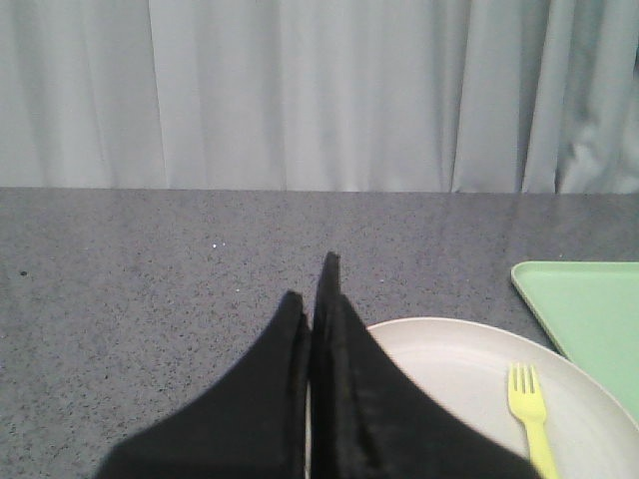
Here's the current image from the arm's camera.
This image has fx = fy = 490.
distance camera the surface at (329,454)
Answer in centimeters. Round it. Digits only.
8
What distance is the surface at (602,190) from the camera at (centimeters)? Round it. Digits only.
78
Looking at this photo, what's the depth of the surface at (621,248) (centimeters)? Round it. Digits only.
61
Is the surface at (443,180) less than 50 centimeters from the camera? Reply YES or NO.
NO
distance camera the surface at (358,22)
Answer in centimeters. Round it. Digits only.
67
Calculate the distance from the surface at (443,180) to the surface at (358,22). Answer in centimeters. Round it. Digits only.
27
